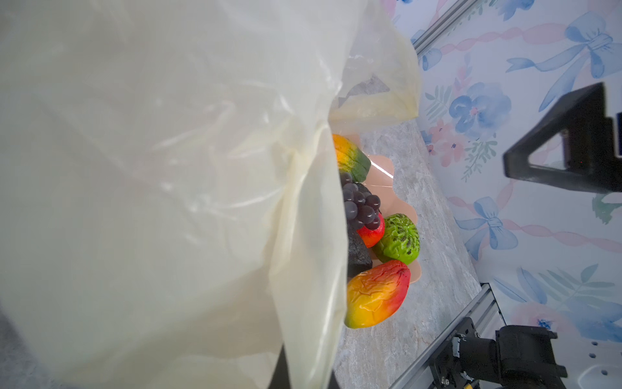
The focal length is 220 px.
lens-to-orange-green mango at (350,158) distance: 304 mm
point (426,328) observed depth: 402 mm
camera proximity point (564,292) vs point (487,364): Point (487,364)
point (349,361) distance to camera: 290 mm
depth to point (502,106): 604 mm
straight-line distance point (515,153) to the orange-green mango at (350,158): 187 mm
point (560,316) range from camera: 527 mm
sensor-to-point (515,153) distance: 131 mm
